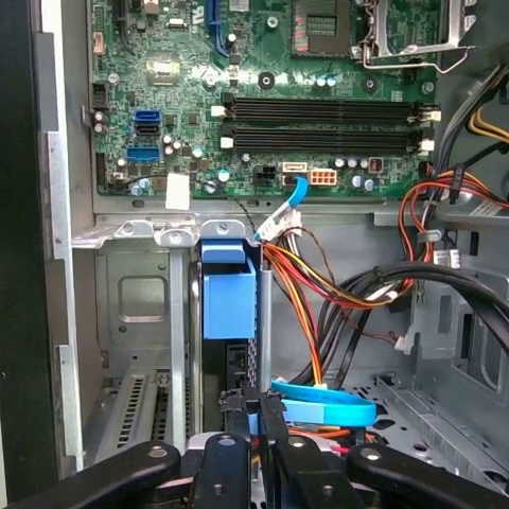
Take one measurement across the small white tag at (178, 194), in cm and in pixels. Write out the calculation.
Real size ≈ 2.2 cm
Edge pixels: (178, 174), (178, 209)
Apparent size = 209 − 174 = 35 px
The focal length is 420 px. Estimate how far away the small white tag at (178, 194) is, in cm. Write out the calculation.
Distance = focal length × real size / apparent size = 420 × 2.2 / 35 = 26.4 cm
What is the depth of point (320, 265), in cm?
33.4
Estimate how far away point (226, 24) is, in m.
0.294
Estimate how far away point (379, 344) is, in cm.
35.1
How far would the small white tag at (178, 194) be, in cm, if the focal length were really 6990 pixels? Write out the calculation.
Distance = focal length × real size / apparent size = 6990 × 2.2 / 35 = 439.4 cm
